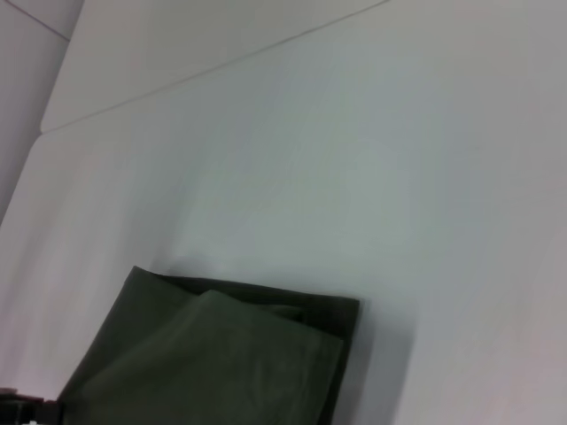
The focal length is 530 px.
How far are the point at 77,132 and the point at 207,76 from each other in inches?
11.96

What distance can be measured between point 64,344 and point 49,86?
22.84 inches

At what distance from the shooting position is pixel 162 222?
0.553m

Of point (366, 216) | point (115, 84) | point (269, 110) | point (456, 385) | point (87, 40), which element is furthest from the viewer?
point (87, 40)

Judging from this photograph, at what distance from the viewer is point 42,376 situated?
0.609 m

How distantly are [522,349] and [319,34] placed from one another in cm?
33.5

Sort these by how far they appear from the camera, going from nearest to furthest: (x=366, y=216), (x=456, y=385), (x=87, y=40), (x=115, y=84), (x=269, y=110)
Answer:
(x=456, y=385) → (x=366, y=216) → (x=269, y=110) → (x=115, y=84) → (x=87, y=40)

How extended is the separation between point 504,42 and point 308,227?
18.7 centimetres

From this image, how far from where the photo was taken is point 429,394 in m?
0.304

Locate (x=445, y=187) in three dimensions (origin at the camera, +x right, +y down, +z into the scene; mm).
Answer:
(100, -18, 346)

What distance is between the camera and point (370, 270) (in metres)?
0.361

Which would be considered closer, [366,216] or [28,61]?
[366,216]

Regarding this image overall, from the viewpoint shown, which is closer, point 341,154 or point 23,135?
point 341,154

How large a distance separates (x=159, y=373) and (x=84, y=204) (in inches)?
13.01

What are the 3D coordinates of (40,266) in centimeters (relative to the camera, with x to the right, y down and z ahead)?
(-33.2, 7.0, 72.3)

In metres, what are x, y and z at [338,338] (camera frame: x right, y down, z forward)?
(0.032, 0.081, 0.349)

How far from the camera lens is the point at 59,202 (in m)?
0.759

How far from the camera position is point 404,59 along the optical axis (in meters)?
0.413

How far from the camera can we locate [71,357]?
0.582 m

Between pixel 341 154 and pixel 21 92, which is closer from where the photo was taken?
pixel 341 154

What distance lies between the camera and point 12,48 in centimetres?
95.0

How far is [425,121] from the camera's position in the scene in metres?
0.378

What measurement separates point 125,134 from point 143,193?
0.427 feet
